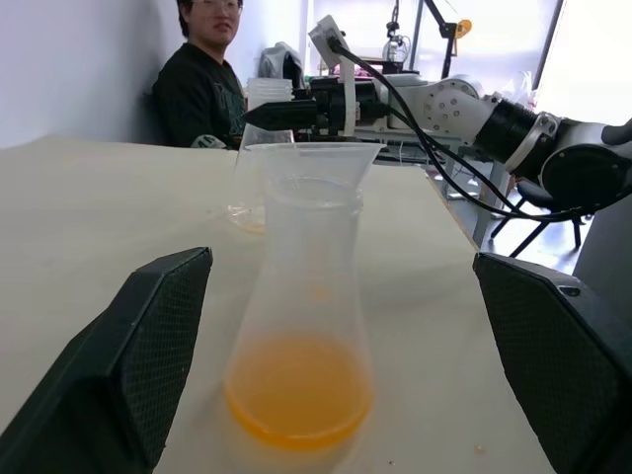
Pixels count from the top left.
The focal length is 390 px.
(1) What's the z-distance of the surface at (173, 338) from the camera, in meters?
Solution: ~0.075 m
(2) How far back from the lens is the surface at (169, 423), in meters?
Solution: ~0.073 m
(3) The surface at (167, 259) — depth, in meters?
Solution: ~0.084 m
